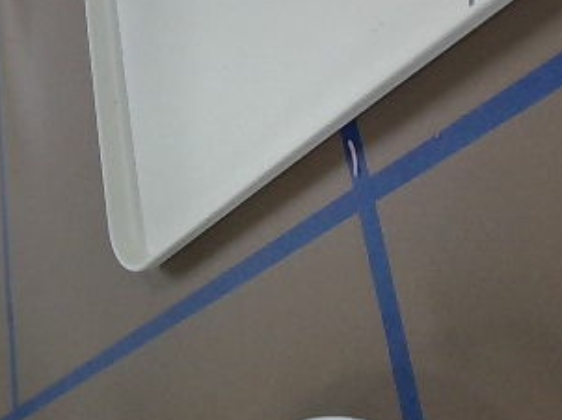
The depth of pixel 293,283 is 36.1 centimetres.
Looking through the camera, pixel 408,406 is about 30.0 centimetres away.
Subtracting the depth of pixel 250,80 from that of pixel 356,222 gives -6.4 centimetres.
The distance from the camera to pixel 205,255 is 42.2 centimetres.
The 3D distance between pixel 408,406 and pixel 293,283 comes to 8.2 centimetres.
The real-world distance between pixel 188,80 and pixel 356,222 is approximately 15.3 centimetres.
